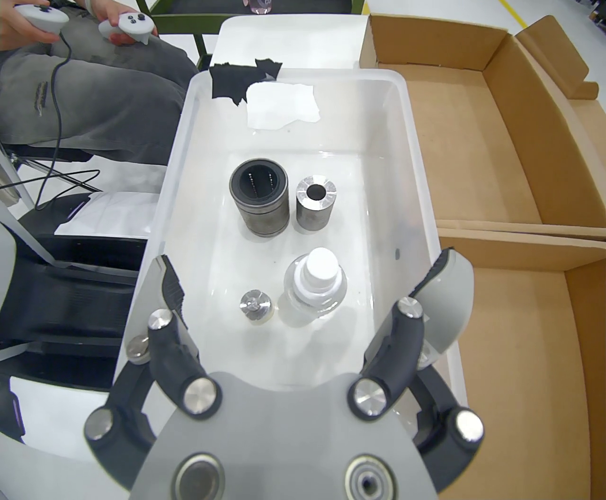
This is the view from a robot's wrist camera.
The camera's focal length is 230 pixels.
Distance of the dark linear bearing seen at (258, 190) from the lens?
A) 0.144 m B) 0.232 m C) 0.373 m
B) 0.232 m
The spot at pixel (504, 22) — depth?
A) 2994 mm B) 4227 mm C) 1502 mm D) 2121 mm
C) 1502 mm
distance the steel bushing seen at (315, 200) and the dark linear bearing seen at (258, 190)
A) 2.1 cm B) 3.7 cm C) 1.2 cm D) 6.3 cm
D) 6.3 cm
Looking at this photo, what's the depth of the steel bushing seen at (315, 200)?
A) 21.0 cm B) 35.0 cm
A) 21.0 cm
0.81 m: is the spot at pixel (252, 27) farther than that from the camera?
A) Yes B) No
B) No
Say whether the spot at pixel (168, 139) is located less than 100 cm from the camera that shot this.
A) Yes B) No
A) Yes
